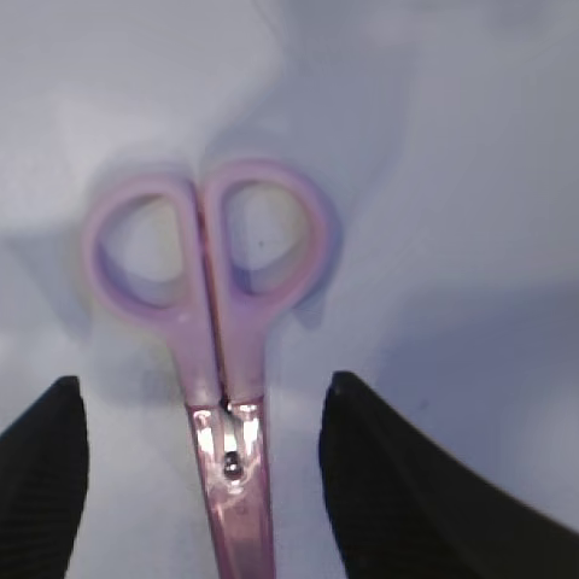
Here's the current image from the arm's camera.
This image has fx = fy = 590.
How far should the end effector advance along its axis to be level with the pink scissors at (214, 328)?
1.8 centimetres
